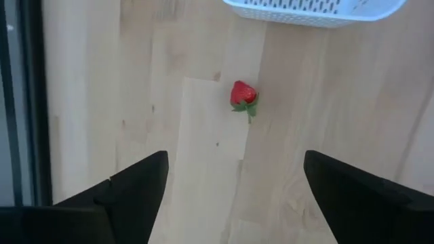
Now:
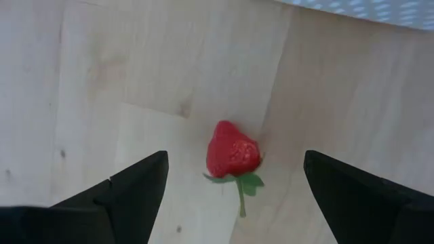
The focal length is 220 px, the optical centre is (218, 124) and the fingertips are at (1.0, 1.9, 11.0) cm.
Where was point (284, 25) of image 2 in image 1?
[263, 31]
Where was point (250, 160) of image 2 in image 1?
[251, 95]
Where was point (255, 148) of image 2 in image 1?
[253, 90]
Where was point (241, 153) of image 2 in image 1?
[246, 92]
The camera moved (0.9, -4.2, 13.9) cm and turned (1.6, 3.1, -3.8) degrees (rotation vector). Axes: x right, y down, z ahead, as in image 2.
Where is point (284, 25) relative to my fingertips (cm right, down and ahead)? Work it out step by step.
In image 1: (263, 31)
Lens distortion: small
With the camera's turn undone = (263, 31) rotated by (-1.6, -3.1, 3.8) degrees = (256, 42)
Disparity in x = 256 - 284 = -28 px
Pixels from centre = 256 - 218 = 38 px
Depth = (focal length × move right - pixels from centre × move ahead) / disparity = (220 × 0.9 - 38 × 13.9) / (-28) = (198 - 528.2) / (-28) = -330.2 / (-28) = 11.8 cm
Right of the camera = (x - centre x) × depth / focal length = (284 - 218) × 11.8 / 220 = 3.5 cm
Down from the camera = (y - centre y) × depth / focal length = (25 - 124) × 11.8 / 220 = -5.3 cm
Offset = (right, down, depth) - fingertips = (3.5, -5.3, 11.8) - (1.0, 1.9, 11.0) = (2.5, -7.2, 0.8) cm
If I closed now, would that point be between the fingertips? no
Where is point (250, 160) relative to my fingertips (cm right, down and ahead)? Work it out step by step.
In image 1: (251, 95)
Lens distortion: small
With the camera's turn undone = (251, 95) rotated by (-1.6, -3.1, 3.8) degrees = (240, 103)
Disparity in y = 103 - 160 = -57 px
Pixels from centre = 103 - 124 = -21 px
Depth = (focal length × move down - pixels from centre × move ahead) / disparity = (220 × (-4.2) - (-21) × 13.9) / (-57) = (-924 - (-291.9)) / (-57) = -632.1 / (-57) = 11.1 cm
Right of the camera = (x - centre x) × depth / focal length = (250 - 218) × 11.1 / 220 = 1.6 cm
Down from the camera = (y - centre y) × depth / focal length = (160 - 124) × 11.1 / 220 = 1.8 cm
Offset = (right, down, depth) - fingertips = (1.6, 1.8, 11.1) - (1.0, 1.9, 11.0) = (0.6, -0.1, 0.1) cm
If I closed now, would that point be between the fingertips? yes
